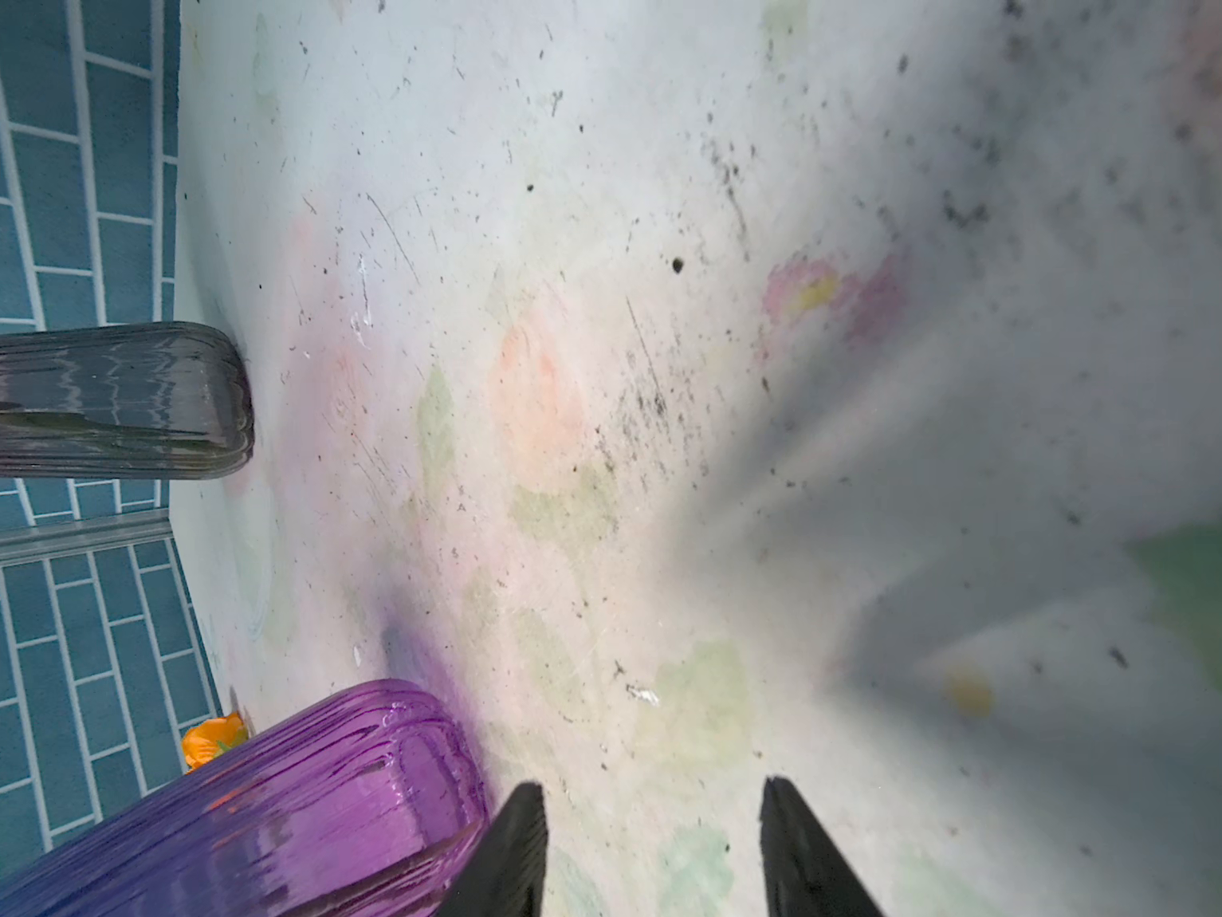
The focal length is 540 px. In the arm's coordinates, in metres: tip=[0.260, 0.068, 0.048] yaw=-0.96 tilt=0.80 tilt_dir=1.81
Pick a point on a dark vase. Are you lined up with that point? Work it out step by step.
Dark vase: pixel (119, 400)
Where the gripper would land if it went straight down: (762, 706)
Error right in the image ≈ -0.432 m
Error up in the image ≈ 0.052 m
Image right, in the arm's axes = (cos(yaw), sin(yaw)) = (cos(-0.96), sin(-0.96)) = (0.574, -0.819)
Image up, in the arm's axes = (-sin(yaw), cos(yaw)) = (0.819, 0.574)
Move = error right × image right + error up × image up = -0.432 × (0.574, -0.819) + 0.052 × (0.819, 0.574) = (-0.205, 0.384) m
New position = tip + move = (0.260, 0.068) + (-0.205, 0.384) = (0.055, 0.452) m
Distance to move = √((-0.205)² + 0.384²) = 0.435 m
Lined up (within 0.02 m)? 0.435 ≥ 0.02, so no
